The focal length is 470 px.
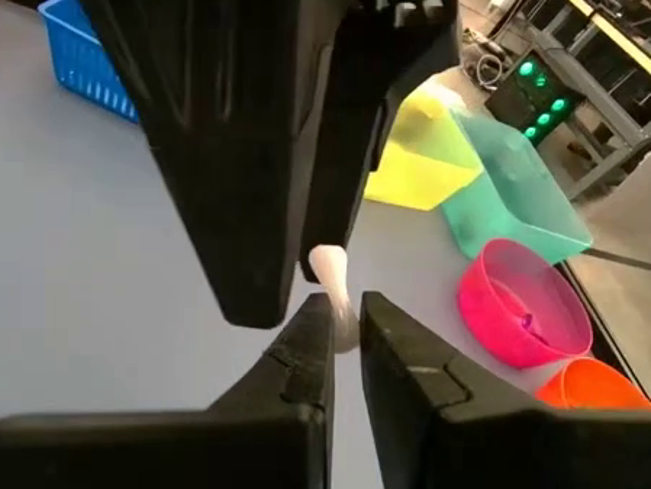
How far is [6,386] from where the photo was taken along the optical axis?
0.213 metres

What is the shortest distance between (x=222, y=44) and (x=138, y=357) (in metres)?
0.219

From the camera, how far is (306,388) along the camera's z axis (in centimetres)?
6.5

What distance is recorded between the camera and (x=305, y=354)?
0.075m

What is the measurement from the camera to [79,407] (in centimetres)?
22.3

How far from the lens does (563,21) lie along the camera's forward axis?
338.0cm

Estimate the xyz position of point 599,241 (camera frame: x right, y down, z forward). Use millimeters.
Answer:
(1663, -18, 2959)

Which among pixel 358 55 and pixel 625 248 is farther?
pixel 625 248

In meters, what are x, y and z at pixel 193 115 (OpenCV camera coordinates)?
(-0.023, -0.022, 0.080)

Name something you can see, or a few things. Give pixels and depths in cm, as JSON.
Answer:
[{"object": "white trinket", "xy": [329, 279], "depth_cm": 11.4}]

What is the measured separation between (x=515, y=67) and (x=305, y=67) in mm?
3858

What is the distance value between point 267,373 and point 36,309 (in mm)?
226

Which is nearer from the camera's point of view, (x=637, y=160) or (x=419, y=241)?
(x=419, y=241)

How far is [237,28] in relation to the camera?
2.89 inches

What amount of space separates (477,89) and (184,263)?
3762mm

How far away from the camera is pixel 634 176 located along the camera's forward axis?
2.993 metres

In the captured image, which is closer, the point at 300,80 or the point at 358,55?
the point at 300,80

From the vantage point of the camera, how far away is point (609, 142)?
3214 millimetres
